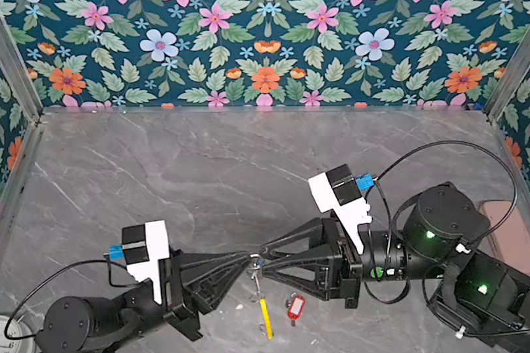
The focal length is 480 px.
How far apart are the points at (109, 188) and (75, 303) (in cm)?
60.2
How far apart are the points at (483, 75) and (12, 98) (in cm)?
116.7
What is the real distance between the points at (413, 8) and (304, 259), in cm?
75.5
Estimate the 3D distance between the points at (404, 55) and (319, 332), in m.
0.666
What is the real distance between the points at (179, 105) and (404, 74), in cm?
57.2
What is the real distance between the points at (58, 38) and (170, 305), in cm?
80.4
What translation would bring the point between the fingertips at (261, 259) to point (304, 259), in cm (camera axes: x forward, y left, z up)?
-3.1, -4.5, 0.7
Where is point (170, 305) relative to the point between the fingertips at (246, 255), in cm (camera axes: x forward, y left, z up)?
-4.0, 8.1, -4.5
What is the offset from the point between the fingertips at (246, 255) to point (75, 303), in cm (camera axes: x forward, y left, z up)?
-5.2, 17.8, -3.9
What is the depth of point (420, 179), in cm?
108.9
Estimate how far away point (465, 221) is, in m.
0.469
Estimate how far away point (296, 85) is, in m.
1.215
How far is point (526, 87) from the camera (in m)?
1.149
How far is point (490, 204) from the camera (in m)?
1.042
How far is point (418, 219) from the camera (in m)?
0.479
